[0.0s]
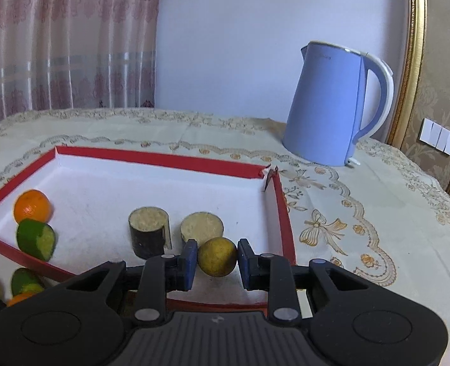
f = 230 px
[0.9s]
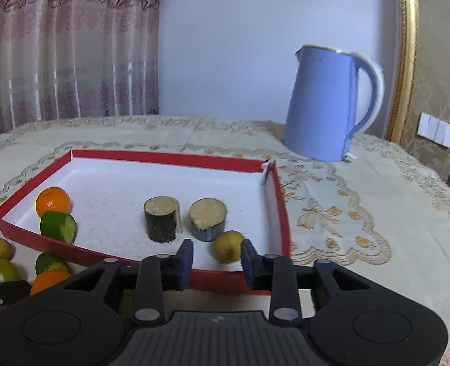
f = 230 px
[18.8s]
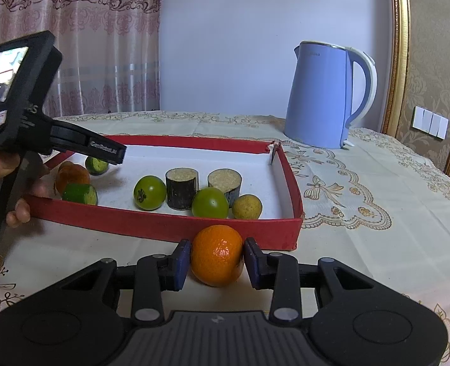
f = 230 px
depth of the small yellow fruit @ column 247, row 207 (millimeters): 217
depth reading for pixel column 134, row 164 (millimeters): 330
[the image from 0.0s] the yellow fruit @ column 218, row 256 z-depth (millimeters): 133
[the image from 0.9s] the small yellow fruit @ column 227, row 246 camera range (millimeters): 193
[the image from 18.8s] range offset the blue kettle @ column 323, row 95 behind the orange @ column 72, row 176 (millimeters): 207
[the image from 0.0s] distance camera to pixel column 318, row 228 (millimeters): 254
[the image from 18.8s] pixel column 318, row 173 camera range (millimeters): 354
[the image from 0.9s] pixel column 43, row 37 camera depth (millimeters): 629
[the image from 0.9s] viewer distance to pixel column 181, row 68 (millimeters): 1197
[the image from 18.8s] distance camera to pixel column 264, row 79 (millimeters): 1080
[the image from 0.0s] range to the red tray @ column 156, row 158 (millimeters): 292
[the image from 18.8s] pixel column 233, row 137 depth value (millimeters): 477
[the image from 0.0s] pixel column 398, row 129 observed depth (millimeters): 690
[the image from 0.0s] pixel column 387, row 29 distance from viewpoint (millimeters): 625
